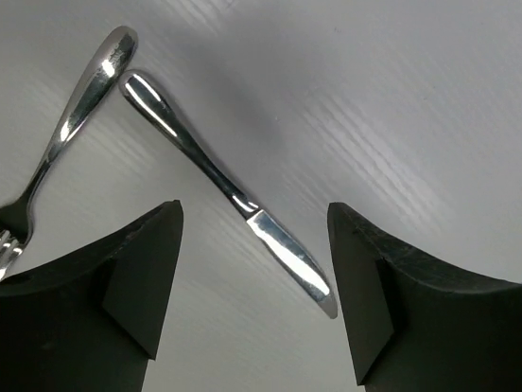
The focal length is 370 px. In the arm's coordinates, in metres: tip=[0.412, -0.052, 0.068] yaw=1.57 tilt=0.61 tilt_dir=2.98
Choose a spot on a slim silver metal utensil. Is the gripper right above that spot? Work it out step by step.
Slim silver metal utensil: pixel (143, 93)
Where the gripper would land: (247, 174)
Gap right in the image ≈ -0.049 m
Gap up in the image ≈ 0.043 m
Image right, in the arm's axes = (cos(yaw), sin(yaw)) = (cos(1.57), sin(1.57)) = (0.001, 1.000)
Image up, in the arm's axes = (-sin(yaw), cos(yaw)) = (-1.000, 0.001)
Move = gap right · image right + gap up · image up = -0.049 · (0.001, 1.000) + 0.043 · (-1.000, 0.001) = (-0.043, -0.049) m
New position = tip + move = (0.412, -0.052) + (-0.043, -0.049) = (0.369, -0.101) m
Length of the move = √((-0.043)² + (-0.049)²) = 0.065 m
Lined up (within 0.02 m)? 0.065 ≥ 0.02, so no
